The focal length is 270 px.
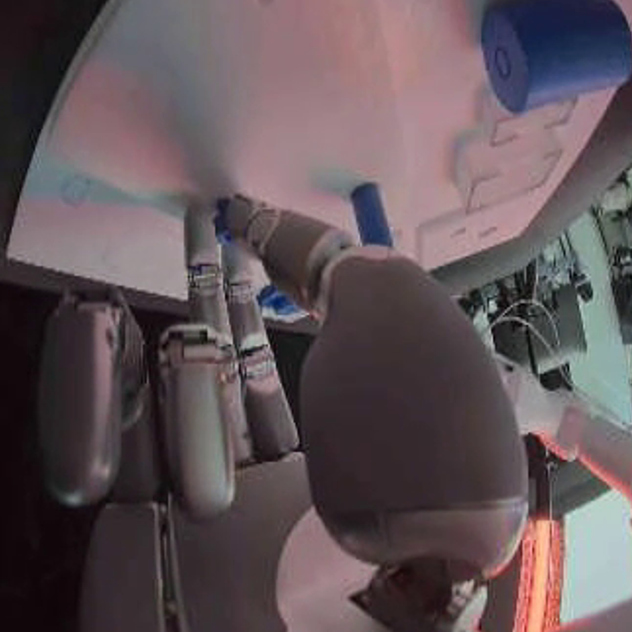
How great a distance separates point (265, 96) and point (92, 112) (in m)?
0.065

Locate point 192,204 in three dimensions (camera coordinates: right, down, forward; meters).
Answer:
(-0.065, -0.047, 0.124)

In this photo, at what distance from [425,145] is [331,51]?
0.250 ft

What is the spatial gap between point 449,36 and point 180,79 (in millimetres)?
99

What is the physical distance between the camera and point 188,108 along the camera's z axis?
0.078 m

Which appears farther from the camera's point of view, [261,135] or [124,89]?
[261,135]

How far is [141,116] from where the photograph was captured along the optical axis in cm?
7.3

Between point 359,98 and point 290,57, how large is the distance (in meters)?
0.034

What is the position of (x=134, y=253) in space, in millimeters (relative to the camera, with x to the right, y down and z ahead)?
(-123, -33, 150)

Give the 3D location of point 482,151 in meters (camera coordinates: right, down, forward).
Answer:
(0.095, -0.073, 0.121)

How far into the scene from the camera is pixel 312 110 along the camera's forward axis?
0.095 m

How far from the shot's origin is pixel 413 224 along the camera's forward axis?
0.212 meters

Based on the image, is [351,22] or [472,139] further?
[472,139]

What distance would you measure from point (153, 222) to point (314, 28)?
11.7cm

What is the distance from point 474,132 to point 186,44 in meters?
0.145

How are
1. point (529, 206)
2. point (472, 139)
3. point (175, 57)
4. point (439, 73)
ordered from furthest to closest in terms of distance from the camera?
1. point (529, 206)
2. point (472, 139)
3. point (439, 73)
4. point (175, 57)

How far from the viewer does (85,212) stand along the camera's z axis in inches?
3.97

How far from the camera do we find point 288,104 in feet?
0.294

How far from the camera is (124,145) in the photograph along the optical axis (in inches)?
3.14

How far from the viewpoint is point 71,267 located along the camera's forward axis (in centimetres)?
13.6

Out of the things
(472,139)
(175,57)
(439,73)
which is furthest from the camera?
(472,139)

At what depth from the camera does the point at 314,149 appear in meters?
0.115

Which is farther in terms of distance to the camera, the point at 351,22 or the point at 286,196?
the point at 286,196
